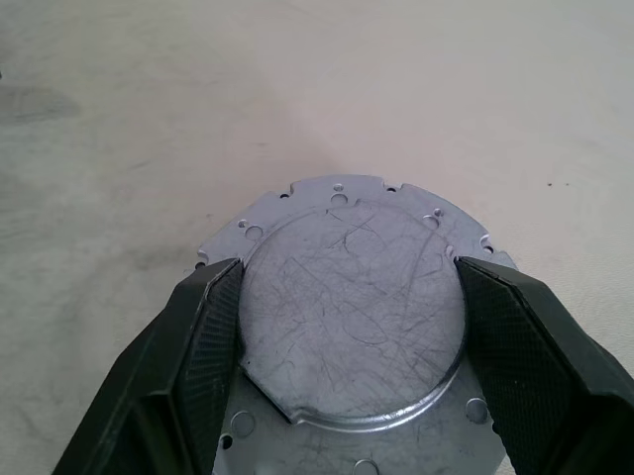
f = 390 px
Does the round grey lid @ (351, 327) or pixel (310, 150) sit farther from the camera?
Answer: pixel (310, 150)
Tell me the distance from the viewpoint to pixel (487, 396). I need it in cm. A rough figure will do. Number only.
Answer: 8
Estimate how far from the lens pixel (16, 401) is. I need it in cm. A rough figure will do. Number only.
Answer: 12
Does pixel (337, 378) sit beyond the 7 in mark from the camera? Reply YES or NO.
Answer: NO
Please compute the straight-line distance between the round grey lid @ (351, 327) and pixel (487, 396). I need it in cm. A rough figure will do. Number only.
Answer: 3
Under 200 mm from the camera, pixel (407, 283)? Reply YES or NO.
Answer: YES
